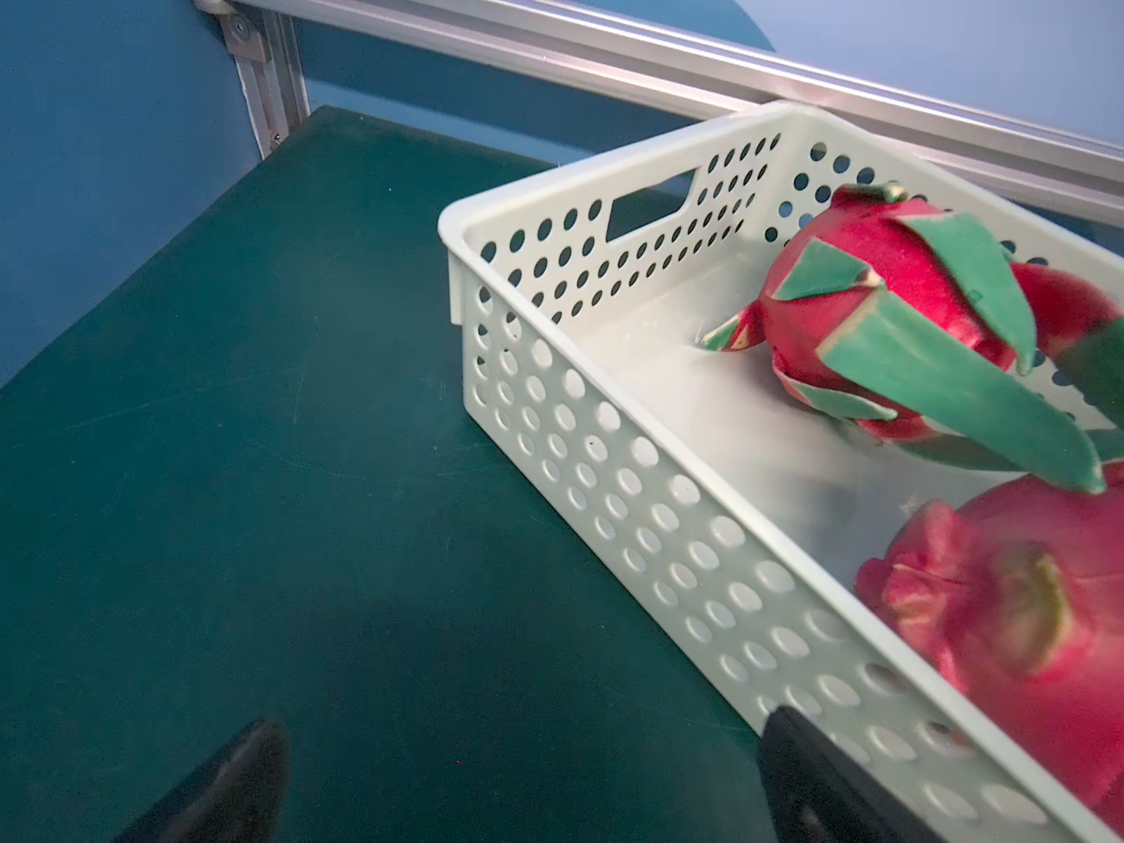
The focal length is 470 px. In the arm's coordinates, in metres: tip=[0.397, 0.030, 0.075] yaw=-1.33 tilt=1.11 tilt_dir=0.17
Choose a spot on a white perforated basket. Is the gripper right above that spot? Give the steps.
White perforated basket: pixel (583, 438)
Going straight down, the gripper lands at: (490, 756)
Error right in the image ≈ 0.021 m
Error up in the image ≈ 0.073 m
Image right, in the arm's axes = (cos(yaw), sin(yaw)) = (cos(-1.33), sin(-1.33)) = (0.238, -0.971)
Image up, in the arm's axes = (-sin(yaw), cos(yaw)) = (0.971, 0.238)
Move = error right × image right + error up × image up = 0.021 × (0.238, -0.971) + 0.073 × (0.971, 0.238) = (0.076, -0.003) m
New position = tip + move = (0.397, 0.030) + (0.076, -0.003) = (0.473, 0.027) m
Distance to move = √(0.076² + (-0.003)²) = 0.076 m
Lined up (within 0.02 m)? 0.076 ≥ 0.02, so no
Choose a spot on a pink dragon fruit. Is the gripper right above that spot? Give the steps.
Pink dragon fruit: pixel (1056, 605)
Going straight down, the gripper lands at: (490, 756)
Error right in the image ≈ 0.137 m
Error up in the image ≈ 0.025 m
Image right, in the arm's axes = (cos(yaw), sin(yaw)) = (cos(-1.33), sin(-1.33)) = (0.238, -0.971)
Image up, in the arm's axes = (-sin(yaw), cos(yaw)) = (0.971, 0.238)
Move = error right × image right + error up × image up = 0.137 × (0.238, -0.971) + 0.025 × (0.971, 0.238) = (0.057, -0.127) m
New position = tip + move = (0.397, 0.030) + (0.057, -0.127) = (0.454, -0.097) m
Distance to move = √(0.057² + (-0.127)²) = 0.139 m
Lined up (within 0.02 m)? 0.139 ≥ 0.02, so no
